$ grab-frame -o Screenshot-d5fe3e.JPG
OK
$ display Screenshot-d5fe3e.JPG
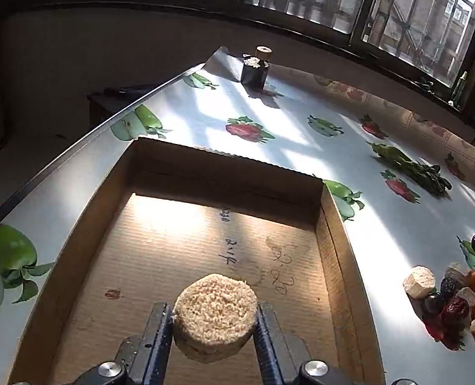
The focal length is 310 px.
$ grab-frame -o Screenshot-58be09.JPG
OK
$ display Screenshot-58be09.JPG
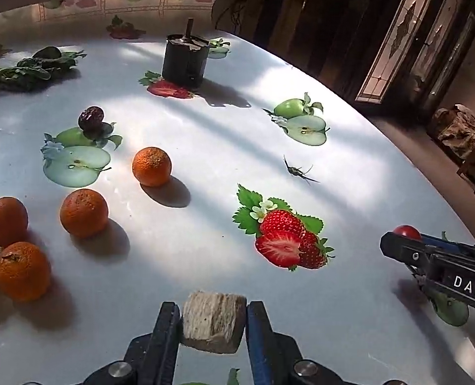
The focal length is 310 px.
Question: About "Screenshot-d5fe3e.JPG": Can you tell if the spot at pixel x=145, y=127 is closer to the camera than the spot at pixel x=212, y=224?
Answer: no

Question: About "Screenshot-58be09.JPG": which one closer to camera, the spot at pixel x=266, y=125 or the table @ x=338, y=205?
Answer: In the depth comparison of the spot at pixel x=266, y=125 and the table @ x=338, y=205, the closer one is the table @ x=338, y=205.

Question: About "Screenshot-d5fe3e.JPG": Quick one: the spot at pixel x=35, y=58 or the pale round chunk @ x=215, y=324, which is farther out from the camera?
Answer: Between the pale round chunk @ x=215, y=324 and the spot at pixel x=35, y=58, the one lying at greater depth is the spot at pixel x=35, y=58.

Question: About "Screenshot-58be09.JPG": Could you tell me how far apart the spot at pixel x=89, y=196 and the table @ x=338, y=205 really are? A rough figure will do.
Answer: The actual distance between the spot at pixel x=89, y=196 and the table @ x=338, y=205 is close to 220 millimetres.

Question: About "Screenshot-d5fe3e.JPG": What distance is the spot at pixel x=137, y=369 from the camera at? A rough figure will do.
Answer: The spot at pixel x=137, y=369 sits 72 millimetres from the camera.

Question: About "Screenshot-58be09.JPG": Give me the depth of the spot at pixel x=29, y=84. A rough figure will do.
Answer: Looking through the camera, the spot at pixel x=29, y=84 is about 303 millimetres away.

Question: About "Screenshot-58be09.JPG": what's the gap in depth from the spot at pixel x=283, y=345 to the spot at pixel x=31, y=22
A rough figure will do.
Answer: Taking the spot at pixel x=283, y=345 as the reference, the spot at pixel x=31, y=22 is farther away by 331 millimetres.

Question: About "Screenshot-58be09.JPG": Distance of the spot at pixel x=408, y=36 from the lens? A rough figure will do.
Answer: As far as I can tell, the spot at pixel x=408, y=36 is 2228 millimetres from the camera.

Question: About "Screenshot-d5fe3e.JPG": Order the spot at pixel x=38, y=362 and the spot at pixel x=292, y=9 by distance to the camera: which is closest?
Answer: Of the spot at pixel x=38, y=362 and the spot at pixel x=292, y=9, the one in front from the camera's view is the spot at pixel x=38, y=362.

